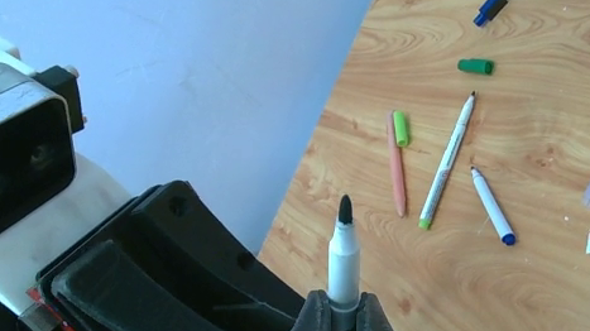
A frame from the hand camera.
Prompt: Find the left/right offset of the white pen near (495, 215) relative to the tips of the gripper.
Response: 11.8 centimeters right

Prompt: Tell me the gap between the fingertips and the green cap near (473, 65).
Response: 37.4 centimeters

Prompt: Where along the depth axis is the white pen near (495, 215), counting from the camera?
Response: 37.9 centimeters

